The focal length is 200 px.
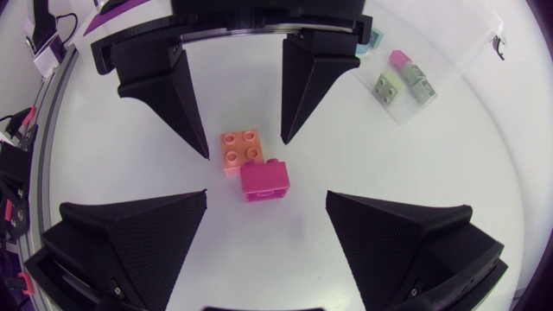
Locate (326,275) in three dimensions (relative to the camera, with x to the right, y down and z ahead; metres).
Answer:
(0.045, 0.102, 0.125)

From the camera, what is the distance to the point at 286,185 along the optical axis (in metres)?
0.13

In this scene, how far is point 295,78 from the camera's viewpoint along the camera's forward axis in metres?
0.12

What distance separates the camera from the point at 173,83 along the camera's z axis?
0.08m

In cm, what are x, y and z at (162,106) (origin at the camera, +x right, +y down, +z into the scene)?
(-5.6, -2.0, 9.1)

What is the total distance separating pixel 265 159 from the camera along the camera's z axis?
0.17 meters

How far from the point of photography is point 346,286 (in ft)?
0.39

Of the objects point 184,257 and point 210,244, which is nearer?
point 184,257

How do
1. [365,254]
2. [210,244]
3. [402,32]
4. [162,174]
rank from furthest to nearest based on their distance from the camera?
[402,32], [162,174], [210,244], [365,254]

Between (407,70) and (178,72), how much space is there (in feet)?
1.01

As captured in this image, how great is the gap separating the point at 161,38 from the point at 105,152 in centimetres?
16.8

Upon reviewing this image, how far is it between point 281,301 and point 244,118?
0.17 metres

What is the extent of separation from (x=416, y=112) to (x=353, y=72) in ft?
0.35

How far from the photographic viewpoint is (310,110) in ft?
0.41

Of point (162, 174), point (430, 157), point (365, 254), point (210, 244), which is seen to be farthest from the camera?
point (430, 157)

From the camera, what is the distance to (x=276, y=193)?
147 mm

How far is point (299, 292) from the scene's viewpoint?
4.65 inches

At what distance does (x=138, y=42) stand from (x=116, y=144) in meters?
0.15

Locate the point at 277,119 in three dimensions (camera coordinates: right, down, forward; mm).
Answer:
(9, -25, 191)

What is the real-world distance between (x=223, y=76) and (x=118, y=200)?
0.18 m

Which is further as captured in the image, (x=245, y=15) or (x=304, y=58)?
(x=304, y=58)

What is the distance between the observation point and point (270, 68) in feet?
0.75

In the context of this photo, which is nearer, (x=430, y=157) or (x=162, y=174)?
(x=162, y=174)
